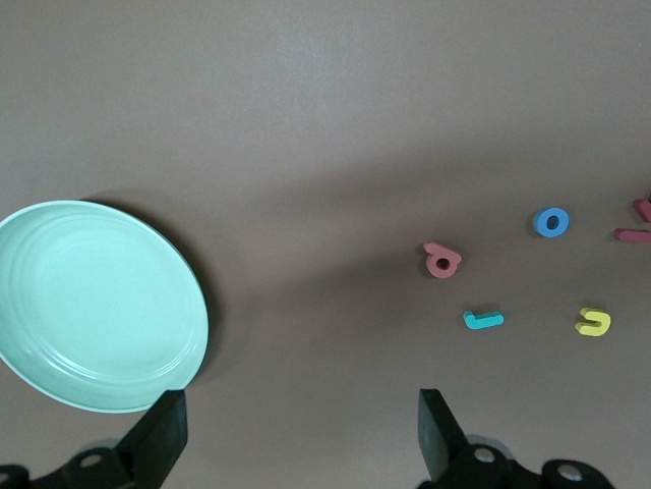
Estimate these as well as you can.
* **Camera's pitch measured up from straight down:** 17 degrees
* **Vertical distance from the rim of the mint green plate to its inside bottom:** 2.2 cm
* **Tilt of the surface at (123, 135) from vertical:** 90 degrees
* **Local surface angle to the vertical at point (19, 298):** 66 degrees
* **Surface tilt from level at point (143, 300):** 2 degrees
